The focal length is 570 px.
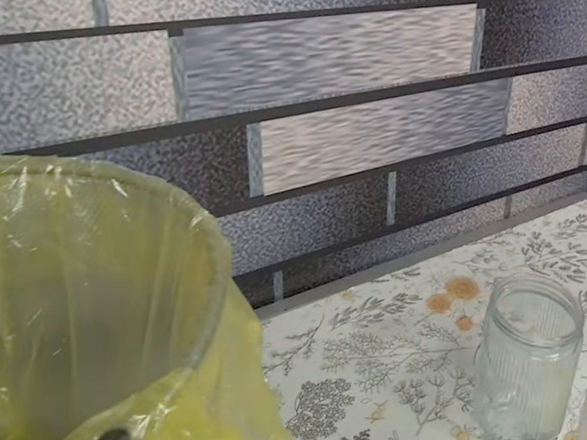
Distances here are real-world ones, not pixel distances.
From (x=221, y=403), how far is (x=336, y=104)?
0.416 m

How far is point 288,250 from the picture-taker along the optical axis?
687mm

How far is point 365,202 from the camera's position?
701 millimetres

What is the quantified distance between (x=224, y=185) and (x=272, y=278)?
0.443ft

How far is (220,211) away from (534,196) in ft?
1.591

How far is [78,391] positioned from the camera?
0.409 m

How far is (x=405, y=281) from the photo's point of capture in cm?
69.2

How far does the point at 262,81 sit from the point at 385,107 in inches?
6.13

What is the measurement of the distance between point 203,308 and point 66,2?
0.320 m

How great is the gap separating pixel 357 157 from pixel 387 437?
28.1cm

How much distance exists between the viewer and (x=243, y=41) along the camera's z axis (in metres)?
0.547

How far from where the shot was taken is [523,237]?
74.9 cm

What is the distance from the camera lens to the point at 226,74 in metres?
0.556

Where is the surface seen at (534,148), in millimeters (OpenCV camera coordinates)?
(356, -97, 785)

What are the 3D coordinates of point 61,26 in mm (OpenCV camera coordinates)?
(-178, -147, 484)

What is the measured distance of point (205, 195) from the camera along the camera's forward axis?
24.05 inches

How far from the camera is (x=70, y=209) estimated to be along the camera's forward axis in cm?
36.2

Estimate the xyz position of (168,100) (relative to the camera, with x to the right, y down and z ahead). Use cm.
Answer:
(-10.9, -10.6, 54.7)
